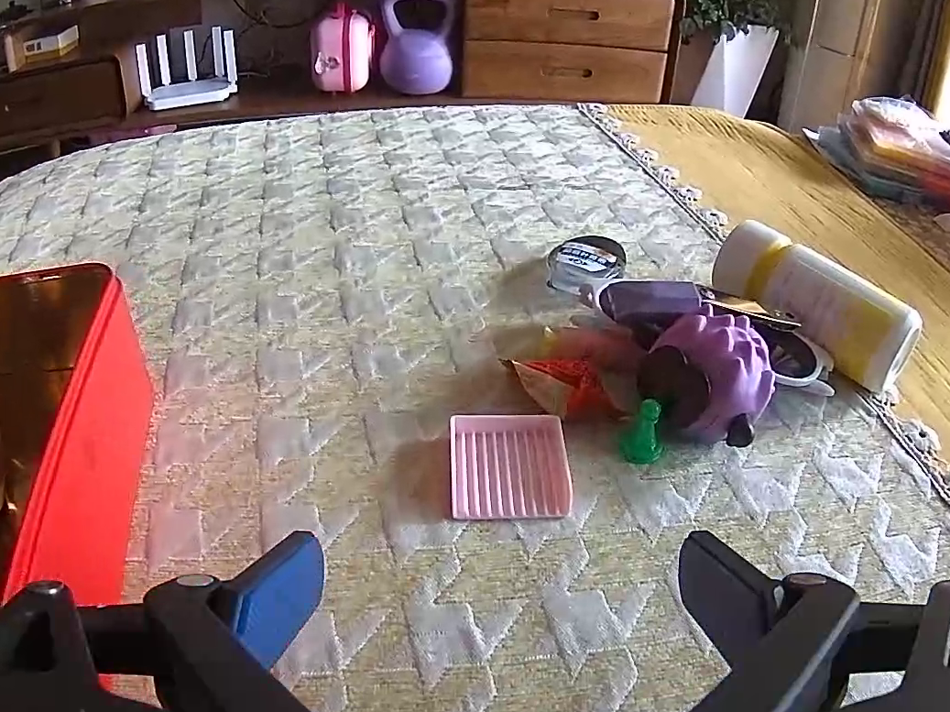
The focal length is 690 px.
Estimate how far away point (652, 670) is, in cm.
19.5
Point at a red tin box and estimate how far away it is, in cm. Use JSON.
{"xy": [79, 418], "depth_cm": 18.5}
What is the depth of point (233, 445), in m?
0.26
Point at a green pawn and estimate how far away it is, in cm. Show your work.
Pixel: (638, 443)
Endpoints: (641, 402), (641, 465)
Size in the image = 465 − 402 = 63 px
Actual size ≈ 2.5 cm
Depth = focal length × actual size ÷ size in the image = 690 × 2.5 ÷ 63 = 27.4 cm
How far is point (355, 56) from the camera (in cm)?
146.6
